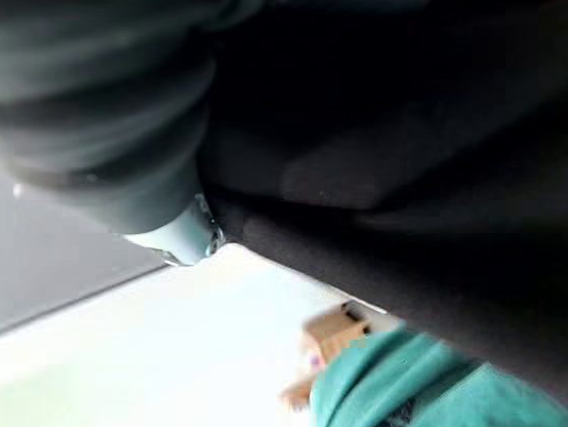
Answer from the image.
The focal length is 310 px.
how much deeper in the frame is the surface at (472, 206) than the cover located at (82, 105)
=> 2.7 centimeters.
So how far away from us is the surface at (563, 227) in this picture?
=> 7.1 centimeters.
how far is it the cover located at (82, 105) to the surface at (197, 92)
=> 2.1 centimeters.
Camera-to-surface at (536, 390) range?
=> 6.6 centimeters.
